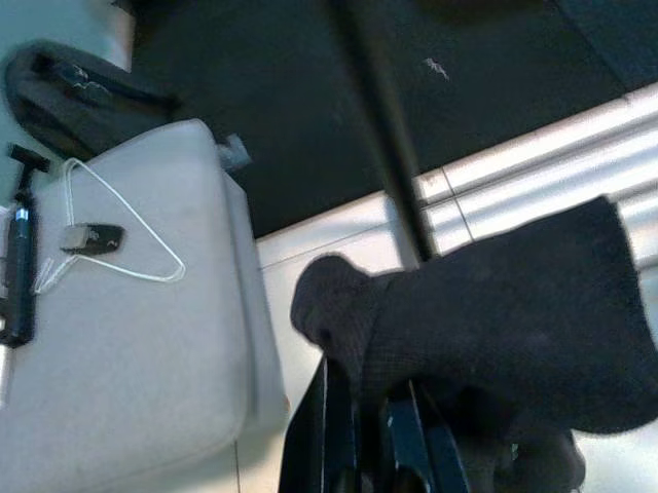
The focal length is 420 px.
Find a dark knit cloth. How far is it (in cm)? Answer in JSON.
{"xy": [528, 315], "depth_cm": 8.3}
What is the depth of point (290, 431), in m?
0.073
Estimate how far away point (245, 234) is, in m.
0.656
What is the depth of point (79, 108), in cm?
98.2
